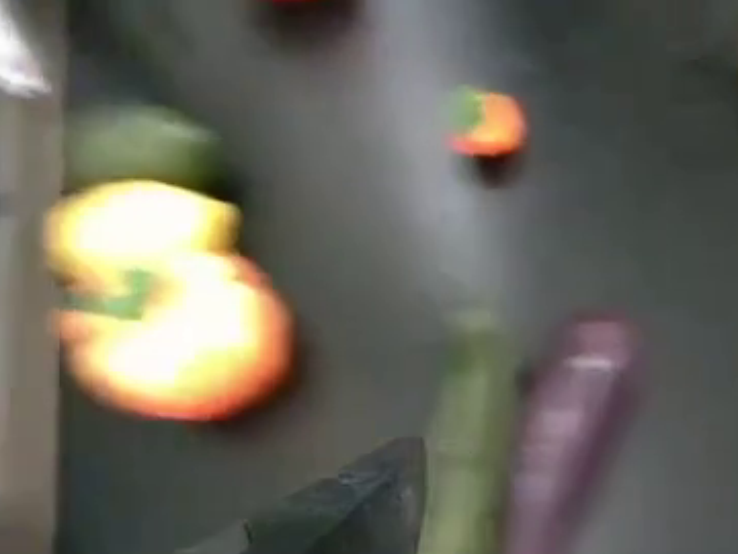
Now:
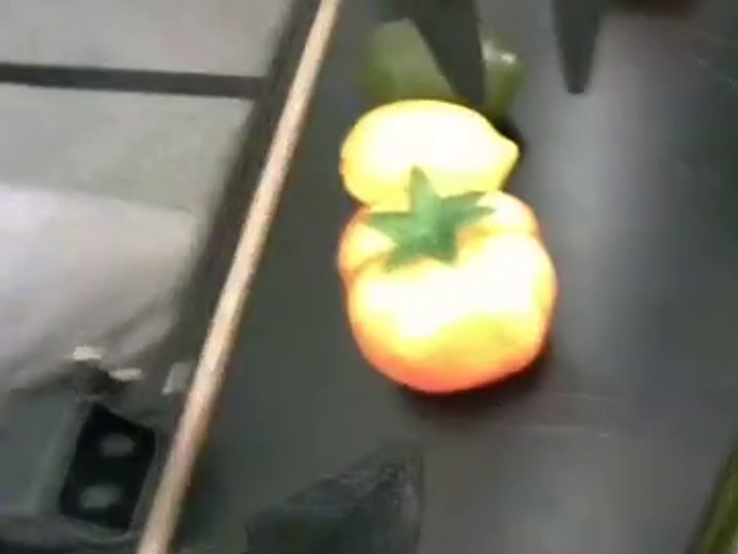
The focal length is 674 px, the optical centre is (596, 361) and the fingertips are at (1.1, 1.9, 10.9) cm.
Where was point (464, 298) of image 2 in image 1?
[189, 344]
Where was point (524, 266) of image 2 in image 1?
[231, 310]
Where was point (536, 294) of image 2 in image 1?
[253, 324]
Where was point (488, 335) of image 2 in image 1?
[225, 366]
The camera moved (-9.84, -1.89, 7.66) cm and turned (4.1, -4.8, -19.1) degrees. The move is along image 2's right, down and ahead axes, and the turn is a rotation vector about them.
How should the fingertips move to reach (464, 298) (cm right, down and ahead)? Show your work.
Same point in image 1: (189, 344)
Lens distortion: small
Without the rotation = (189, 344) rotated by (-4.1, 4.8, 19.1) degrees = (282, 274)
Disparity in x = 282 - 464 = -182 px
Pixels from centre = 282 - 596 = -314 px
Depth = (focal length * move right - pixels from centre * move ahead) / disparity = (674 * (-9.84) - (-314) * 7.66) / (-182) = (-6632.16 - (-2405.24)) / (-182) = -4226.92 / (-182) = 23.2 cm
Right of the camera = (x - centre x) * depth / focal length = (464 - 596) * 23.2 / 674 = -4.5 cm
Down from the camera = (y - centre y) * depth / focal length = (298 - 361) * 23.2 / 674 = -2.2 cm
From the fingertips = (right, down, depth) - fingertips = (-4.5, -2.2, 23.2) - (1.1, 1.9, 10.9) = (-5.6, -4.1, 12.3) cm
Is that point where the fingertips would close? no
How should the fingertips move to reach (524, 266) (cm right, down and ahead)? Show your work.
Same point in image 1: (231, 310)
Lens distortion: small
Without the rotation = (231, 310) rotated by (-4.1, 4.8, 19.1) degrees = (330, 257)
Disparity in x = 330 - 524 = -194 px
Pixels from centre = 330 - 596 = -266 px
Depth = (focal length * move right - pixels from centre * move ahead) / disparity = (674 * (-9.84) - (-266) * 7.66) / (-194) = (-6632.16 - (-2037.56)) / (-194) = -4594.6 / (-194) = 23.7 cm
Right of the camera = (x - centre x) * depth / focal length = (524 - 596) * 23.7 / 674 = -2.5 cm
Down from the camera = (y - centre y) * depth / focal length = (266 - 361) * 23.7 / 674 = -3.3 cm
From the fingertips = (right, down, depth) - fingertips = (-2.5, -3.3, 23.7) - (1.1, 1.9, 10.9) = (-3.6, -5.2, 12.8) cm
Is that point where the fingertips would close? no
